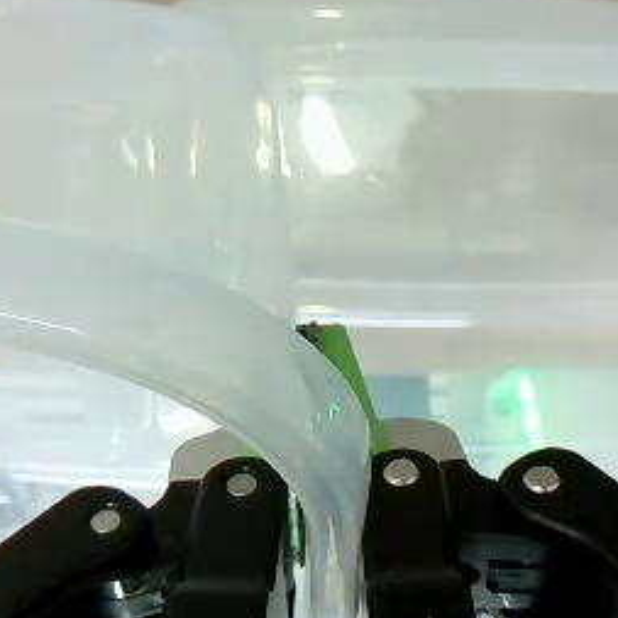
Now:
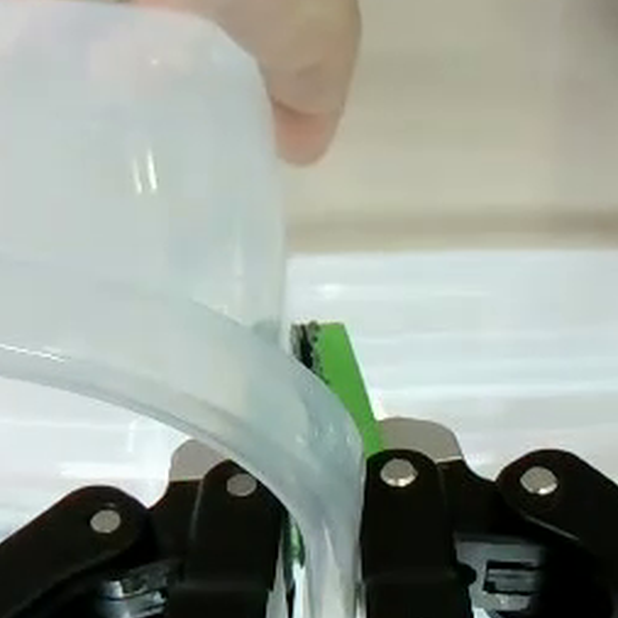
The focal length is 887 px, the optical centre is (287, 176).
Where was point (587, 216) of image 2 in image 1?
out of view
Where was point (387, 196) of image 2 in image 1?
out of view
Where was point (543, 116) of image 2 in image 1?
out of view
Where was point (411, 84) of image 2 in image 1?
out of view
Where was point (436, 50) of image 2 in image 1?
out of view
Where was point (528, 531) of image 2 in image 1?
on the gripper
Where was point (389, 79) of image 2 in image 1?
out of view
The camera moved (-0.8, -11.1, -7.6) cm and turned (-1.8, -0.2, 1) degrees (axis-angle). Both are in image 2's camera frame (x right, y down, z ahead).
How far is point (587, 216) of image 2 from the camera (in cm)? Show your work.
In image 1: out of view, so can't triangulate
Depth by eye ≈ 38.4 cm
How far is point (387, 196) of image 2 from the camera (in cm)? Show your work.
In image 1: out of view, so can't triangulate
Depth by eye ≈ 37.5 cm
